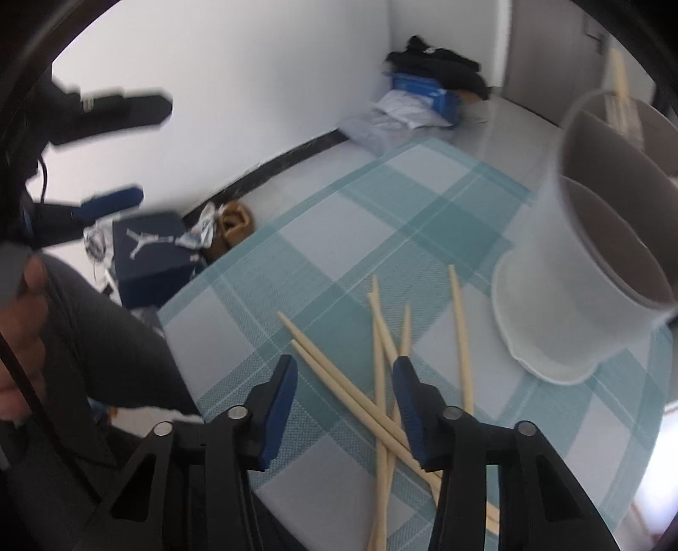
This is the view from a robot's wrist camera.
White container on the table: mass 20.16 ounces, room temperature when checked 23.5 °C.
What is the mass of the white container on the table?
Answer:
The white container has a mass of 20.16 ounces.
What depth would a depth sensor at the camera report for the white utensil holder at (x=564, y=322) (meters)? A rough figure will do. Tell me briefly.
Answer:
0.10 meters or so.
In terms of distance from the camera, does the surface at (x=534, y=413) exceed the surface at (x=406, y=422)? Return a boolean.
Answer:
true
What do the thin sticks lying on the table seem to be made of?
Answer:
They seem to be made of wood or bamboo.
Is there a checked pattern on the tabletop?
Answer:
Yes, the tabletop has a checked pattern.
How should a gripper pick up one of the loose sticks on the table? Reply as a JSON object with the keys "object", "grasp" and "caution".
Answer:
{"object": "loose stick", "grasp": "close the jaws across its thin width, near the middle", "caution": "choose one that is not under another stick and grip gently so it does not snap"}
